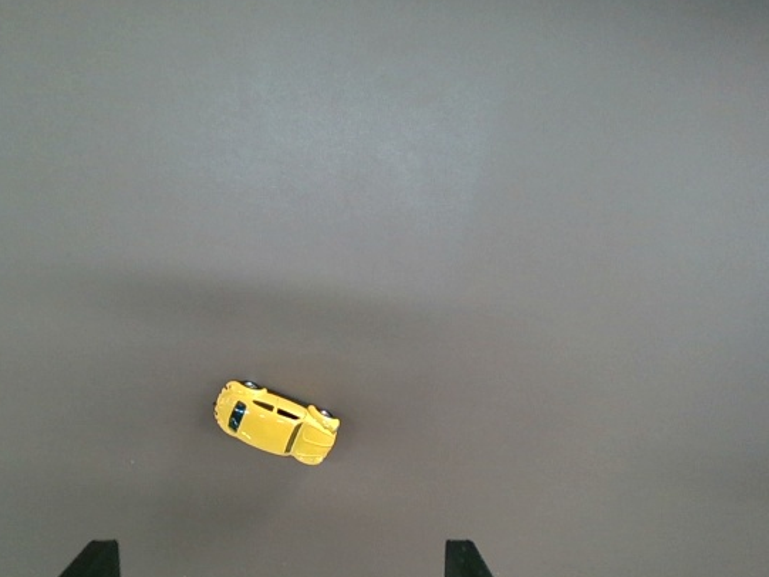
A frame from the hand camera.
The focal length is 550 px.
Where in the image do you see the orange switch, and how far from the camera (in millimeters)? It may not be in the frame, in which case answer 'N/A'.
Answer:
N/A
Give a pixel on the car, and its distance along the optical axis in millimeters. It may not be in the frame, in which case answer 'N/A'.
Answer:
(277, 422), 448 millimeters
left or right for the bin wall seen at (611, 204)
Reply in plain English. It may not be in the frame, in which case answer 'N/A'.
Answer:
N/A
